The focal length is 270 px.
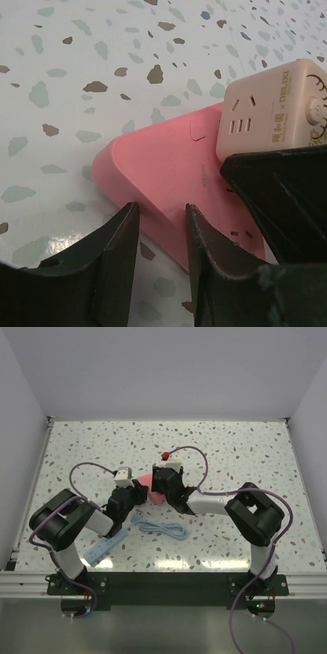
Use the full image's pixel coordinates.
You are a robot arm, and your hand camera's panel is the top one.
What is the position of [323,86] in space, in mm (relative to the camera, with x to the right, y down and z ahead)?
(86, -41, 138)

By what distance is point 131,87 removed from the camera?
225 mm

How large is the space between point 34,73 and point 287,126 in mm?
176

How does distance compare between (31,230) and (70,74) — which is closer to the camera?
(31,230)

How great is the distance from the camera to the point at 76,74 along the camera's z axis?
21.0 centimetres

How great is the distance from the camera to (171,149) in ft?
0.519

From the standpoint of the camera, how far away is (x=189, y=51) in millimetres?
272

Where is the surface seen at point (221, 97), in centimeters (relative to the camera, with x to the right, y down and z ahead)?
(5.8, -6.6, 26.3)

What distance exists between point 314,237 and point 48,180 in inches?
5.96

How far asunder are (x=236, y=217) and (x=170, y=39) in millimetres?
192

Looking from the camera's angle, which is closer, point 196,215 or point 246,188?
point 196,215

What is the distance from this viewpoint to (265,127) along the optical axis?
139 millimetres

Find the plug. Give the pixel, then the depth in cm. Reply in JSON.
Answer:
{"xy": [281, 109], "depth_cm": 13.4}

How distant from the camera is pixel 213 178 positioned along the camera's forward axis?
0.552ft

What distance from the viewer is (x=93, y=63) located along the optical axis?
0.220 metres

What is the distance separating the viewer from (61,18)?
0.740 feet

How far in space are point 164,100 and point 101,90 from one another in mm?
54
